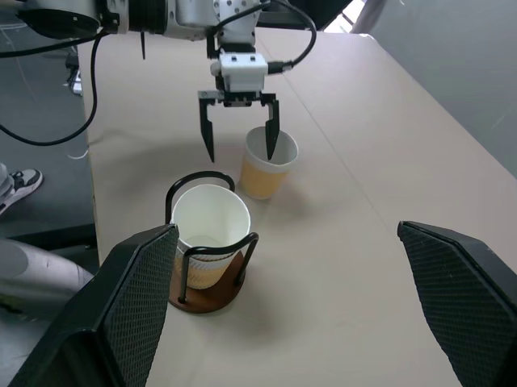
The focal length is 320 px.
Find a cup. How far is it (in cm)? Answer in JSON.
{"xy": [262, 175], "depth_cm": 41.5}
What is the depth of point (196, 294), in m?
0.343
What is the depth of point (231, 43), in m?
0.356
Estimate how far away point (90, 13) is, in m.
0.304
